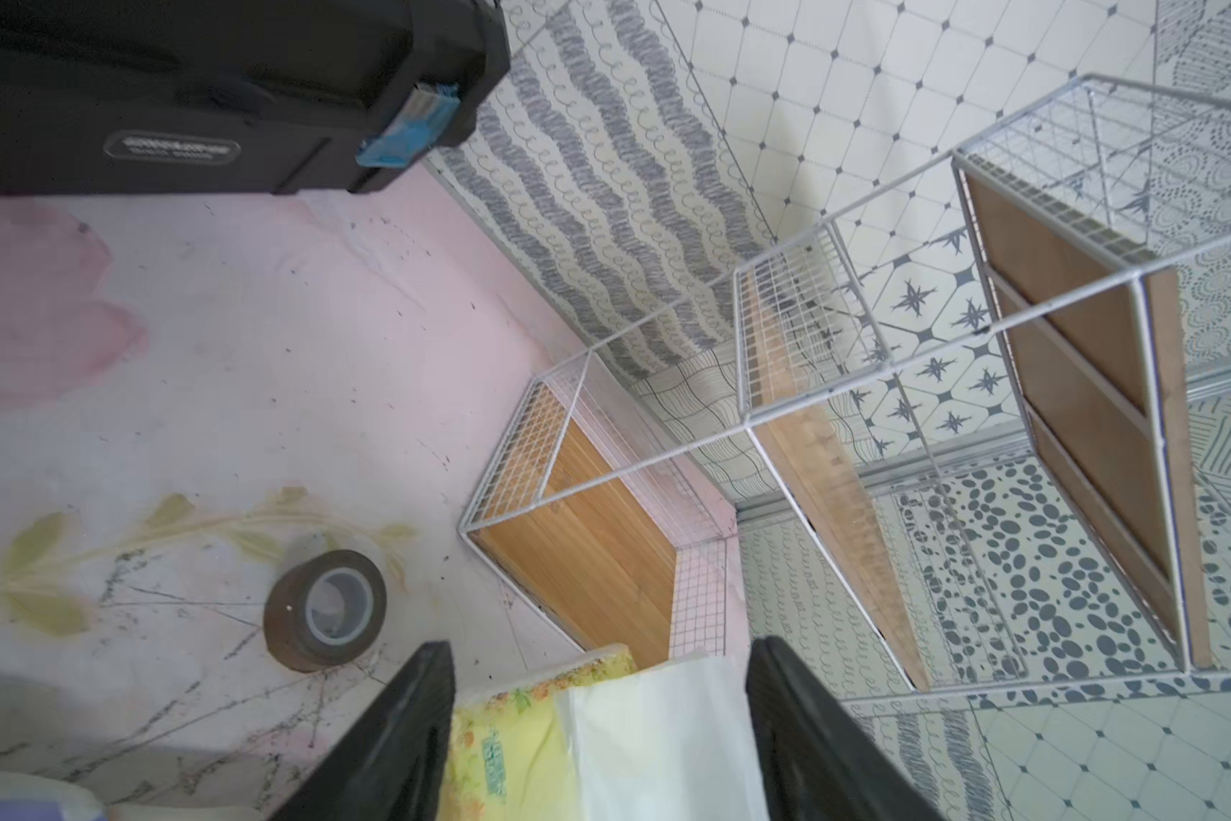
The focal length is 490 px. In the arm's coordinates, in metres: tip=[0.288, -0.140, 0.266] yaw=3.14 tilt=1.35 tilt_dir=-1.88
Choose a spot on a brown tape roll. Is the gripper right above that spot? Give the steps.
Brown tape roll: at (324, 609)
Spot straight below the gripper: (135, 771)
Gap right in the image ≈ 0.042 m
Gap up in the image ≈ 0.068 m
Image right, in the arm's axes = (cos(yaw), sin(yaw)) = (cos(3.14), sin(3.14)) = (-1.000, 0.002)
Image up, in the arm's axes = (-sin(yaw), cos(yaw)) = (-0.002, -1.000)
Move = gap right · image right + gap up · image up = 0.042 · (-1.000, 0.002) + 0.068 · (-0.002, -1.000) = (-0.042, -0.068) m
Goal = tip + move = (0.288, -0.140) + (-0.042, -0.068) = (0.246, -0.208) m
Length of the move = √((-0.042)² + (-0.068)²) = 0.080 m
Lined up (within 0.02 m)? 0.080 ≥ 0.02, so no
